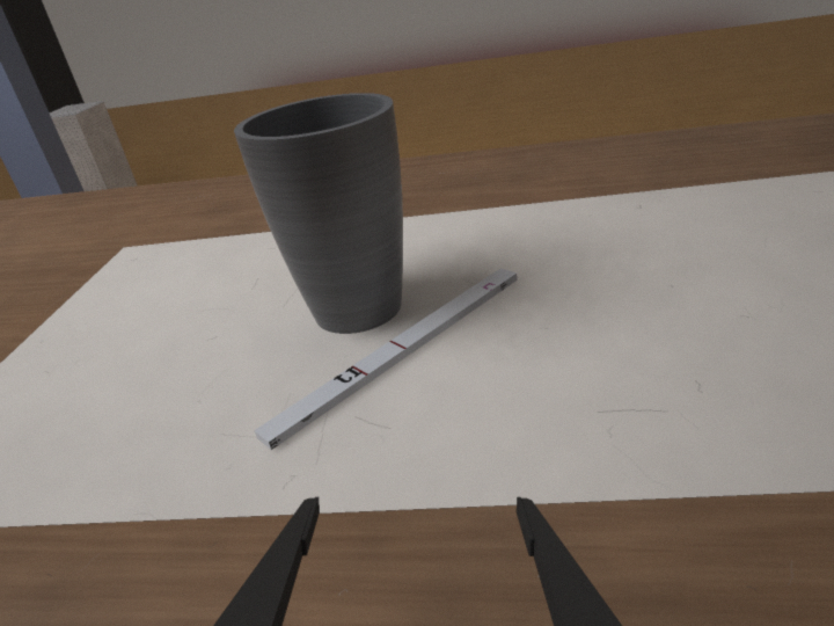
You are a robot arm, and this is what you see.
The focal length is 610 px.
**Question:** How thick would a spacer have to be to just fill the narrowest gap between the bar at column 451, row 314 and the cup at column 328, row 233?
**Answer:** 20 mm

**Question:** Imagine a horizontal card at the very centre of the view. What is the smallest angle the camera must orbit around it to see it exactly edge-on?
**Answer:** 31°

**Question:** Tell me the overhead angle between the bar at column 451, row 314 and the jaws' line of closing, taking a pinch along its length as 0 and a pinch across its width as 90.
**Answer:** 45°

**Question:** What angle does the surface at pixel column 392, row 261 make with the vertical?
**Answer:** 9°

